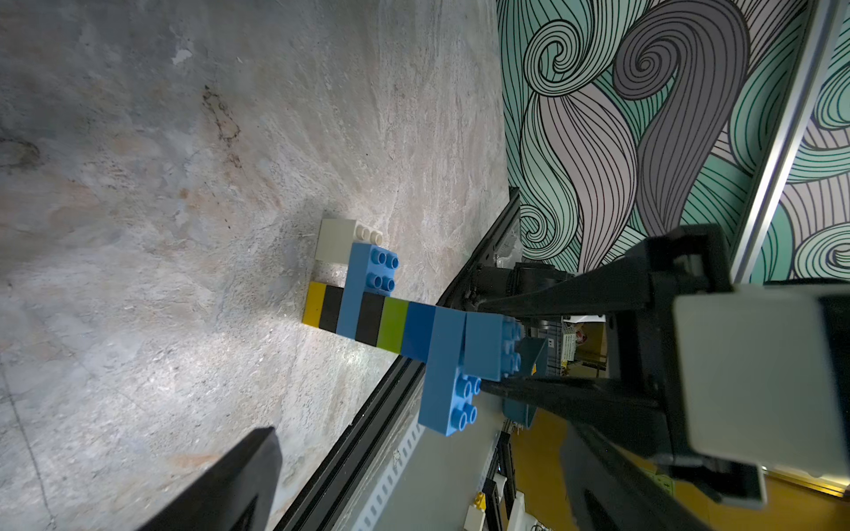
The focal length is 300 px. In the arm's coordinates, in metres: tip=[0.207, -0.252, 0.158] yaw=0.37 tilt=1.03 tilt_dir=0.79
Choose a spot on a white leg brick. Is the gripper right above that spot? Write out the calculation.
White leg brick: at (338, 239)
Where the gripper would land: (207, 343)
Gap right in the picture ≈ 0.086 m
Gap up in the picture ≈ 0.057 m
Picture right, in the arm's axes = (cos(yaw), sin(yaw)) = (cos(0.37), sin(0.37)) = (0.932, 0.362)
Picture up, in the arm's axes = (-sin(yaw), cos(yaw)) = (-0.362, 0.932)
Move = gap right × picture right + gap up × picture up = 0.086 × (0.932, 0.362) + 0.057 × (-0.362, 0.932) = (0.060, 0.084) m
Goal = tip + move = (0.207, -0.252) + (0.060, 0.084) = (0.267, -0.168) m
Distance to move = √(0.060² + 0.084²) = 0.103 m
Lined up (within 0.02 m)? 0.103 ≥ 0.02, so no
